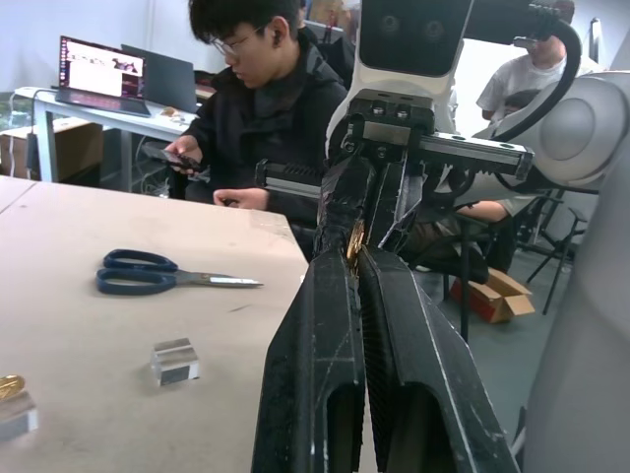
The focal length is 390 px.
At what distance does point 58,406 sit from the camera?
24.7 centimetres

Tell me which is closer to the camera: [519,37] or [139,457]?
[519,37]

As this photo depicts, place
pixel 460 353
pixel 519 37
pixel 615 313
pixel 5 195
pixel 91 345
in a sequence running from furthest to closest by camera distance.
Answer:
pixel 5 195 > pixel 91 345 > pixel 615 313 > pixel 519 37 > pixel 460 353

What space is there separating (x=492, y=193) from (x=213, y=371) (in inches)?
10.37

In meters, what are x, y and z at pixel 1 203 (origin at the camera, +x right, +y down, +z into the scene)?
(-0.384, -0.041, 0.470)

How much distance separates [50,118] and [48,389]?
52.85 inches

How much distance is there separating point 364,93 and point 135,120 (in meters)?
1.276

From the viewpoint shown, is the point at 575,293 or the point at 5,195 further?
the point at 5,195

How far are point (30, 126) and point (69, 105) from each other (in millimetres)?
214

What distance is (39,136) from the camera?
4.229ft

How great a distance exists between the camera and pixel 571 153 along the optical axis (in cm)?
25.5

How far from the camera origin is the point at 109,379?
276 mm

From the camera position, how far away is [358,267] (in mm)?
89

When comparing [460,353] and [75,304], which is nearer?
[460,353]

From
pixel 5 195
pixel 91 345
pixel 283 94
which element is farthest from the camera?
pixel 283 94

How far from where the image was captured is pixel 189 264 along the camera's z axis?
44.1cm

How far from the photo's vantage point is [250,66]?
0.877 m

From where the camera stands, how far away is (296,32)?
88.6 centimetres

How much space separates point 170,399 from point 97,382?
53 millimetres

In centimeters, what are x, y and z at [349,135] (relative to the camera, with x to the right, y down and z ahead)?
(1.4, -4.2, 16.2)

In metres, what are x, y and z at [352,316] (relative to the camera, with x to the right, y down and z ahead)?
(0.006, 0.014, 0.066)

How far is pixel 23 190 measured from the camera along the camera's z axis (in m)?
0.516

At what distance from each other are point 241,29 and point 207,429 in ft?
2.697
